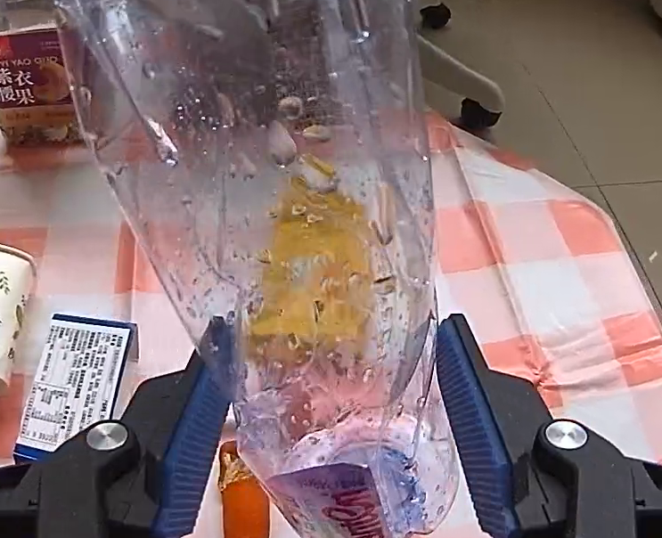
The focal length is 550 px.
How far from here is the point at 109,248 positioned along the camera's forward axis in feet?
1.18

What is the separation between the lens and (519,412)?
0.281 feet

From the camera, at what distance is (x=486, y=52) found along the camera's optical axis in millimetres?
1017

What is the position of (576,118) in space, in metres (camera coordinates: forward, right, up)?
(0.934, 0.463, 0.272)

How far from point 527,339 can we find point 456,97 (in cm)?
64.8

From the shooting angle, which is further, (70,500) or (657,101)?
(657,101)

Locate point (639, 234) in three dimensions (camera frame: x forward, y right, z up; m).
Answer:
(0.787, 0.497, 0.042)

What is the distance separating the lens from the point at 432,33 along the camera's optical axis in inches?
40.38

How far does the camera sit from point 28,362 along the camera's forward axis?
30.6 centimetres

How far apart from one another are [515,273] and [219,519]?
0.849 ft

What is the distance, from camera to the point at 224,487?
0.27 m

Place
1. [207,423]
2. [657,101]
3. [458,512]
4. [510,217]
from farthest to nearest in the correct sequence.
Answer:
[657,101], [510,217], [458,512], [207,423]

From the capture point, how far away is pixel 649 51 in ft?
3.74

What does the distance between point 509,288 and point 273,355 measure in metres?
0.31

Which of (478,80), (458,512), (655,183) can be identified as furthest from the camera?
(655,183)

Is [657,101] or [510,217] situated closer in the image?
[510,217]

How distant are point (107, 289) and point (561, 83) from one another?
97.2 cm

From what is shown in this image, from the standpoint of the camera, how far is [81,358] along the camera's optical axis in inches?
11.44

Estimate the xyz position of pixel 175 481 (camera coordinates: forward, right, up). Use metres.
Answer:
(0.078, -0.024, -0.033)

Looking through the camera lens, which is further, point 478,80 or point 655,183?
point 655,183

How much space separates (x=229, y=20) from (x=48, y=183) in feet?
1.23

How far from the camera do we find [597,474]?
2.71 inches

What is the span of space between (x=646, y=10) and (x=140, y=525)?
1.72 metres
